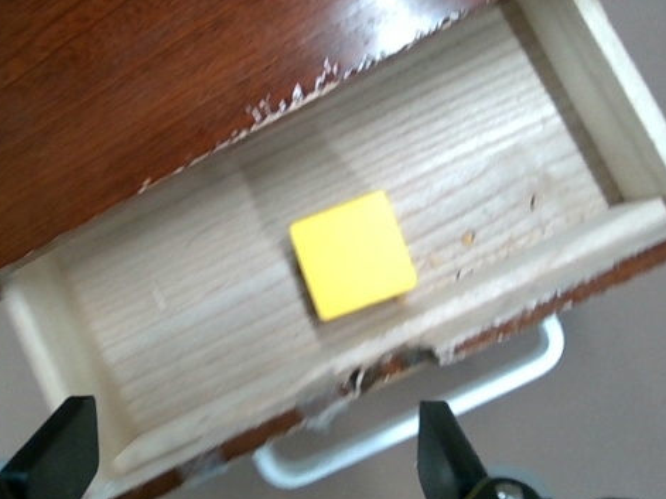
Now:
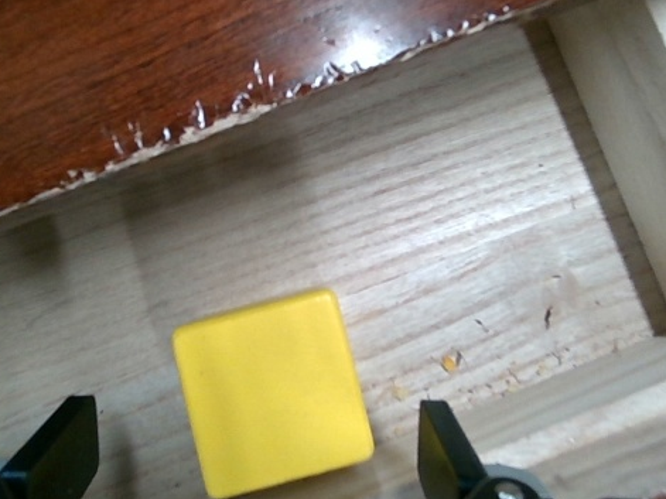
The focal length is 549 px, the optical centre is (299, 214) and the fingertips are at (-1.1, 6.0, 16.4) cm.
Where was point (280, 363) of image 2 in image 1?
[355, 235]
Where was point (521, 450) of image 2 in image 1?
[511, 278]
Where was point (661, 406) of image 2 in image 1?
[600, 242]
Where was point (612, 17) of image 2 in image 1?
out of view
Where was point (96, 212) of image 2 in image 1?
[223, 167]
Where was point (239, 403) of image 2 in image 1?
[333, 262]
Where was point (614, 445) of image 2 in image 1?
[567, 268]
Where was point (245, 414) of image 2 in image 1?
[337, 268]
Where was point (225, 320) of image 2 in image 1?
[320, 214]
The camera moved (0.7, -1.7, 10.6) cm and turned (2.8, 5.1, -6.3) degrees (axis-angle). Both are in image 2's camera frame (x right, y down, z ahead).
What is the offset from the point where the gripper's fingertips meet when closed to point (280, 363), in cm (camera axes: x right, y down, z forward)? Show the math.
Match in image 1: (355, 235)
Lens distortion: small
Corrected for the turn = (355, 235) rotated by (-2.8, -5.1, 6.3) degrees = (302, 265)
Parallax in y = 265 − 363 = -98 px
Pixels from centre = 265 − 214 = 51 px
Depth = (focal length × move down − pixels from centre × move ahead) / parallax = (549 × (-1.7) − 51 × 10.6) / (-98) = (-933.3 − 540.6) / (-98) = -1473.9 / (-98) = 15.0 cm
Right of the camera = (x − centre x) × depth / focal length = (280 − 299) × 15.0 / 549 = -0.5 cm
Down from the camera = (y − centre y) × depth / focal length = (363 − 214) × 15.0 / 549 = 4.1 cm
Offset = (right, down, depth) − fingertips = (-0.5, 4.1, 15.0) − (-1.1, 6.0, 16.4) = (0.6, -1.9, -1.4) cm
If I closed now, would that point be between the fingertips? no
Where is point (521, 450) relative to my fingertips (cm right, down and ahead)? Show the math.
Match in image 1: (511, 278)
Lens distortion: small
Corrected for the turn = (511, 278) rotated by (-2.8, -5.1, 6.3) degrees = (449, 323)
Parallax in y = 323 − 450 = -127 px
Pixels from centre = 323 − 214 = 109 px
Depth = (focal length × move down − pixels from centre × move ahead) / parallax = (549 × (-1.7) − 109 × 10.6) / (-127) = (-933.3 − 1155.4) / (-127) = -2088.7 / (-127) = 16.4 cm
Right of the camera = (x − centre x) × depth / focal length = (521 − 299) × 16.4 / 549 = 6.6 cm
Down from the camera = (y − centre y) × depth / focal length = (450 − 214) × 16.4 / 549 = 7.0 cm
Offset = (right, down, depth) − fingertips = (6.6, 7.0, 16.4) − (-1.1, 6.0, 16.4) = (7.7, 1.0, 0.0) cm
If I closed now, would that point be between the fingertips? no
